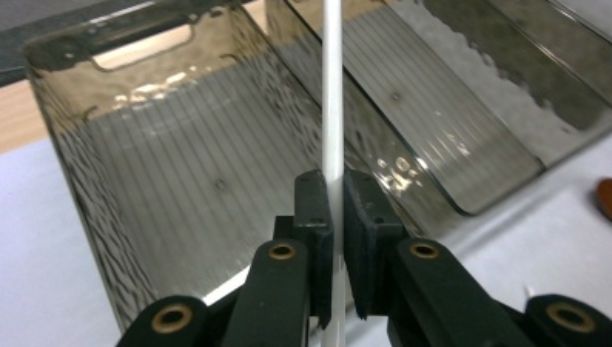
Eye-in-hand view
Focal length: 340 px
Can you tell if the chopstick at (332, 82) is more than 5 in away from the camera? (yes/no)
no
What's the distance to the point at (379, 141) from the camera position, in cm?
23.2 cm
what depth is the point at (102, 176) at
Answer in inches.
10.2 in
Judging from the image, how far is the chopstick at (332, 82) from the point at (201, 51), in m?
0.260 m
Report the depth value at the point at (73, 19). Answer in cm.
128.5 cm
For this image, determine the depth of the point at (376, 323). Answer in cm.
23.2 cm
